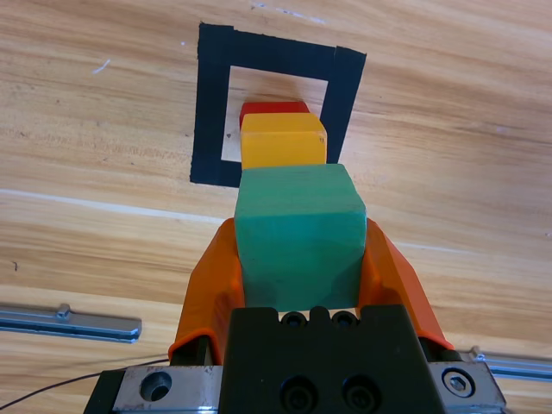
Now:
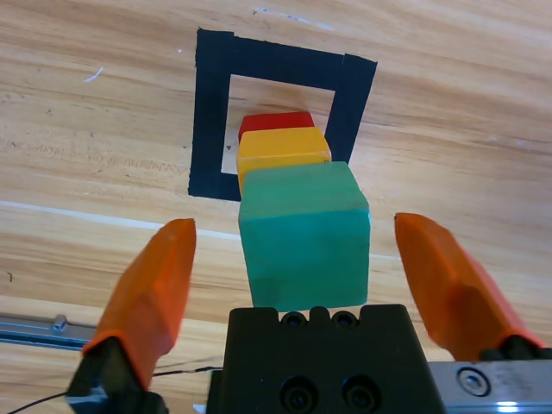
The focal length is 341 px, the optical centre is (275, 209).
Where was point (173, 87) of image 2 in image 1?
[176, 78]
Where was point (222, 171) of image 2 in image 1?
[223, 158]
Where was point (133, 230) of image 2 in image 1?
[136, 217]
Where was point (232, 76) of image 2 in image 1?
[232, 67]
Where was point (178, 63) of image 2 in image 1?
[181, 55]
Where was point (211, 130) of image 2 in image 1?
[212, 119]
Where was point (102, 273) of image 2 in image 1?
[105, 261]
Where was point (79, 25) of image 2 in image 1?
[88, 19]
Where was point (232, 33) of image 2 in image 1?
[232, 27]
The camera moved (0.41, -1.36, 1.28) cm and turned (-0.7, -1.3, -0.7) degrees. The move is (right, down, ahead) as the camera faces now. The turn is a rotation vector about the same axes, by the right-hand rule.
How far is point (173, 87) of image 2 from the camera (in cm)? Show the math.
Same point in image 1: (176, 78)
Lens distortion: small
Without the rotation = (176, 78) rotated by (0.7, 1.3, 0.7) degrees = (186, 73)
Disparity in y = 73 - 87 = -14 px
Pixels from centre = 73 - 209 = -136 px
Depth = (focal length × move down - pixels from centre × move ahead) / disparity = (341 × (-1.36) - (-136) × 1.28) / (-14) = (-463.76 - (-174.08)) / (-14) = -289.68 / (-14) = 20.7 cm
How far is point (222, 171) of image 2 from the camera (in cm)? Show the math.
Same point in image 1: (223, 158)
Lens distortion: small
Without the rotation = (223, 158) rotated by (0.7, 1.3, 0.7) degrees = (231, 153)
Disparity in y = 153 - 171 = -18 px
Pixels from centre = 153 - 209 = -56 px
Depth = (focal length × move down - pixels from centre × move ahead) / disparity = (341 × (-1.36) - (-56) × 1.28) / (-18) = (-463.76 - (-71.68)) / (-18) = -392.08 / (-18) = 21.8 cm
